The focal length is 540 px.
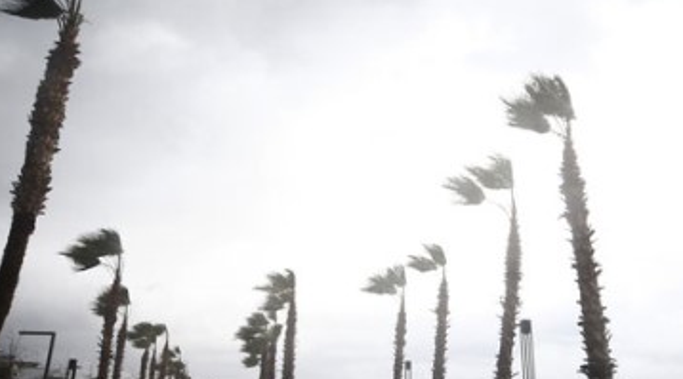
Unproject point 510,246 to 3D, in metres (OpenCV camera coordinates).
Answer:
(5.94, 2.02, 17.92)

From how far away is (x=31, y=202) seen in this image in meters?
12.2

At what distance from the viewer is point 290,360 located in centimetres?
2945

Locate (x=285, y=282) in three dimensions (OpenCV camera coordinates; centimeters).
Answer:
(-288, 543, 3172)

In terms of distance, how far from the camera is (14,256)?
11912 mm

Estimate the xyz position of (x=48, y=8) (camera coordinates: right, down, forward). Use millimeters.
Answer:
(-6344, -4015, 13632)

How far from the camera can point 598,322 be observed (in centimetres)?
1107

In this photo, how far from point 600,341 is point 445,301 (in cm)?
1295

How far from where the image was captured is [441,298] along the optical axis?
24.0 metres

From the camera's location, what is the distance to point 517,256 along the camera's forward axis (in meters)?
17.7

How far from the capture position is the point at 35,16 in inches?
542

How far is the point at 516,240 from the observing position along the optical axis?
1790cm

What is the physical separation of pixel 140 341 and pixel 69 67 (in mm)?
37050

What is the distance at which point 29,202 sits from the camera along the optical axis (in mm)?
12184
